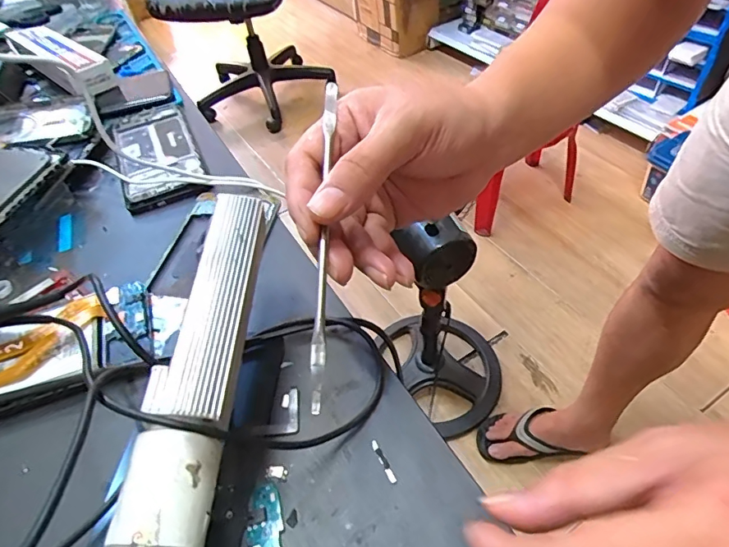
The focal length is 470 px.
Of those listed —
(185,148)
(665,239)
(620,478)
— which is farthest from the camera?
(665,239)

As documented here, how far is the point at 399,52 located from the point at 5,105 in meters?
1.982

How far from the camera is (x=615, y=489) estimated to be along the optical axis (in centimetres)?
16.9

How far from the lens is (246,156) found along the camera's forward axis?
1.850 metres

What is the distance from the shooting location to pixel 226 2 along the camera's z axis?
1.578 metres

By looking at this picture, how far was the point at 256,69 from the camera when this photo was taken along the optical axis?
197.0 centimetres

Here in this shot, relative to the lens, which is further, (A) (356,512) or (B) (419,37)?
(B) (419,37)

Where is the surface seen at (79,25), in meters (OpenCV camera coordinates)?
(-0.413, -0.358, 0.681)

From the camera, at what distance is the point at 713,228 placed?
0.538 meters

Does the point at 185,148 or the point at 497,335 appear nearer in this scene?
the point at 185,148

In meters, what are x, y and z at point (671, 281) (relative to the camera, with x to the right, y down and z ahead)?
(0.406, 0.010, 0.624)

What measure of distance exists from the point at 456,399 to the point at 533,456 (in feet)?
0.637

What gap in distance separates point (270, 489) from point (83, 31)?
728 millimetres

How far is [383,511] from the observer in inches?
9.04

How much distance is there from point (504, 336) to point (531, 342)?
6.5 cm

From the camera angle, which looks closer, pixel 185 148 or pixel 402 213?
pixel 402 213

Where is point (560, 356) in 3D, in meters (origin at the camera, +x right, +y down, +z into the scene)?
(0.465, 0.198, 1.117)

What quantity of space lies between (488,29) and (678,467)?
2184 millimetres

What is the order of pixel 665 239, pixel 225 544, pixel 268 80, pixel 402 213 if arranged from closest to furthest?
pixel 225 544 → pixel 402 213 → pixel 665 239 → pixel 268 80

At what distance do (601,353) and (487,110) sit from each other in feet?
2.323

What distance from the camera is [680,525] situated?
130 mm

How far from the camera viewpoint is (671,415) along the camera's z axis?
1008mm

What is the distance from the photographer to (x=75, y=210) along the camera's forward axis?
1.352ft
